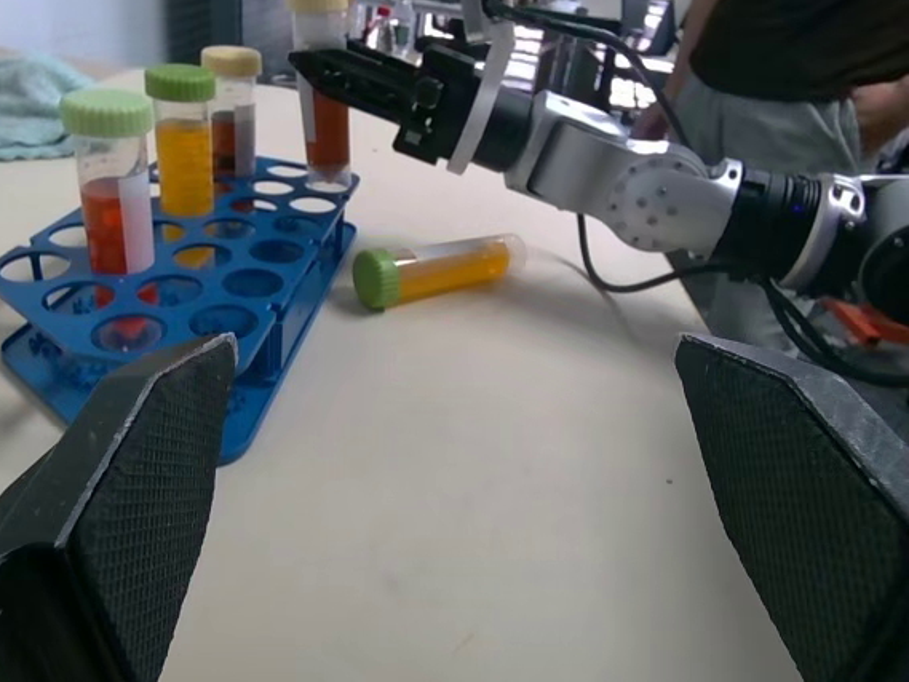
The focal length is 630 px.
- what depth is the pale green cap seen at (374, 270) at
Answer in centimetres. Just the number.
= 35.2
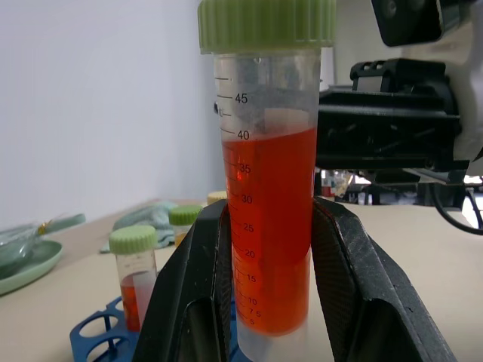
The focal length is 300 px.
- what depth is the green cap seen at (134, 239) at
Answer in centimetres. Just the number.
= 21.4
